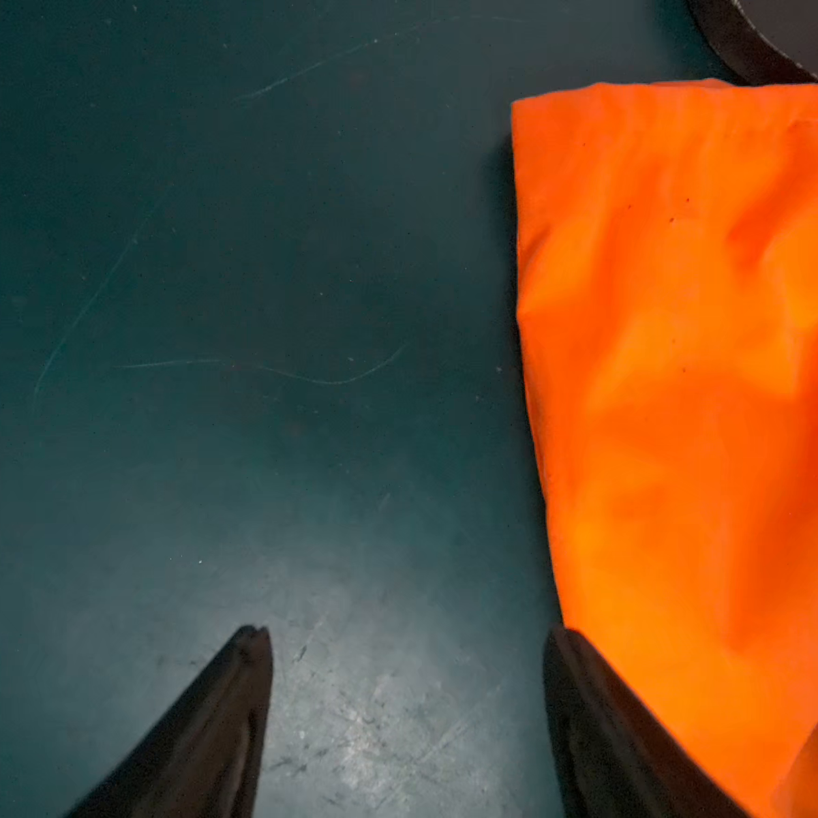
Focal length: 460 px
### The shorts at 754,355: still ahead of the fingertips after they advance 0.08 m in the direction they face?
yes

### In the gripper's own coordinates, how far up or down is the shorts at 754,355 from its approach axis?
2.1 cm up

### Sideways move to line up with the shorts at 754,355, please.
13.6 cm right

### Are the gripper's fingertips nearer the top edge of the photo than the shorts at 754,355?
no

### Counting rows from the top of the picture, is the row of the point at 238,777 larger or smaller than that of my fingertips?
larger

